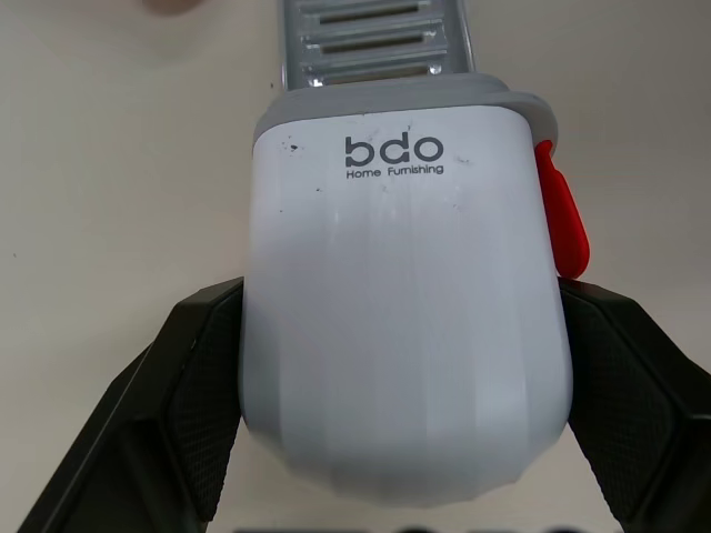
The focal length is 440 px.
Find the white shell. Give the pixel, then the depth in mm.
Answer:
[399, 254], 78 mm

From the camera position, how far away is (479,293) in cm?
7.5

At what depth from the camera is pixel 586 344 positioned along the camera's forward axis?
76mm

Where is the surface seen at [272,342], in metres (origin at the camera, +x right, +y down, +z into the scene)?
(-0.015, 0.013, 0.077)

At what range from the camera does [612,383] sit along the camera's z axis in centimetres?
6.8

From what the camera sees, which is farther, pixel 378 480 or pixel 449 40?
pixel 449 40

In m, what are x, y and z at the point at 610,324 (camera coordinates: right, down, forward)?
(0.040, 0.009, 0.069)

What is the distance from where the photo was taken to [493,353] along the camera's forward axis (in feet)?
0.233

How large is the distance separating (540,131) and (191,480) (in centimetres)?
9.6

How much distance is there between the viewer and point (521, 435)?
69mm

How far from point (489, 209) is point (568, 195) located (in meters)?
0.025

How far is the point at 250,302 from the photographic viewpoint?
0.082 meters

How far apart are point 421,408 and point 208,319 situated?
0.038 metres

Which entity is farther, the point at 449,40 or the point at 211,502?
the point at 449,40

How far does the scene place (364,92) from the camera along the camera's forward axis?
0.092 m

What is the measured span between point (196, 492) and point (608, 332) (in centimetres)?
6.8

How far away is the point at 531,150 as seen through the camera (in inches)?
3.61
